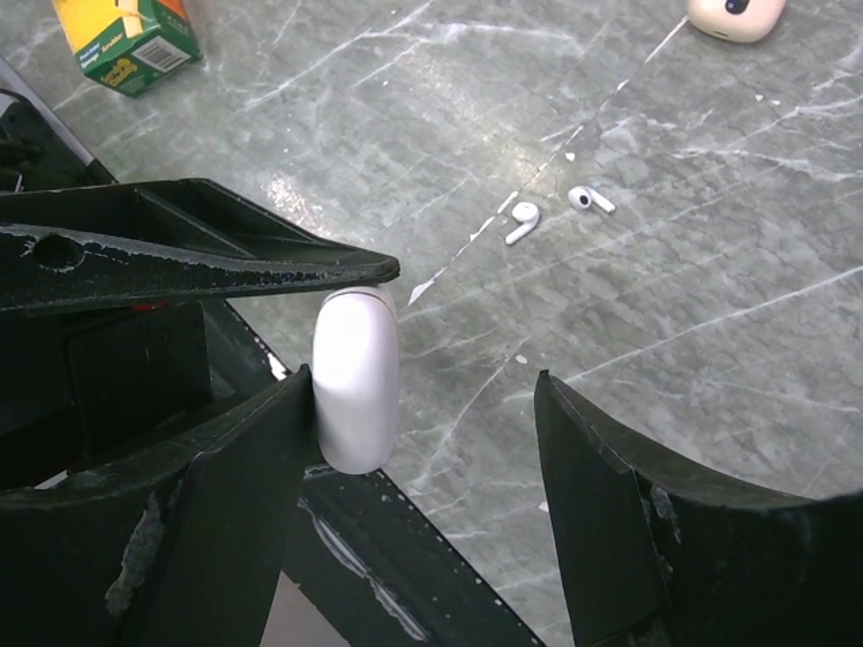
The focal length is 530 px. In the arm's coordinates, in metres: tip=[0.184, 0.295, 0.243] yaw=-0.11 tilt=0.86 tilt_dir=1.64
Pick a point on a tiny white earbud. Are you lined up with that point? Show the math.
Tiny white earbud: at (526, 212)
Where the gripper would land if lowered straight down: (505, 336)
Gap right in the picture: about 0.016 m
Gap up in the picture: about 0.084 m
Picture right, in the arm's axes = (cos(yaw), sin(yaw)) = (cos(-0.11), sin(-0.11)) = (0.994, -0.110)
Picture up, in the arm's axes = (-sin(yaw), cos(yaw)) = (0.110, 0.994)
Move = gap right * picture right + gap up * picture up = 0.016 * (0.994, -0.110) + 0.084 * (0.110, 0.994) = (0.025, 0.082) m
New position = tip + move = (0.184, 0.295) + (0.025, 0.082) = (0.209, 0.377) m
Length of the move = sqrt(0.025^2 + 0.082^2) = 0.086 m
Lined up (within 0.02 m)? 0.086 >= 0.02, so no
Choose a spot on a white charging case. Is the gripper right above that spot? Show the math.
White charging case: at (355, 347)
Where the gripper would land if lowered straight down: (505, 336)
Gap right in the picture: about -0.014 m
Gap up in the picture: about 0.011 m, after correcting for the viewing angle (in raw pixels, the point is below the landing spot)
Picture right, in the arm's axes = (cos(yaw), sin(yaw)) = (cos(-0.11), sin(-0.11)) = (0.994, -0.110)
Picture up, in the arm's axes = (-sin(yaw), cos(yaw)) = (0.110, 0.994)
Move = gap right * picture right + gap up * picture up = -0.014 * (0.994, -0.110) + 0.011 * (0.110, 0.994) = (-0.013, 0.012) m
New position = tip + move = (0.184, 0.295) + (-0.013, 0.012) = (0.171, 0.307) m
Length of the move = sqrt((-0.013)^2 + 0.012^2) = 0.018 m
Lined up (within 0.02 m)? 0.018 < 0.02, so yes
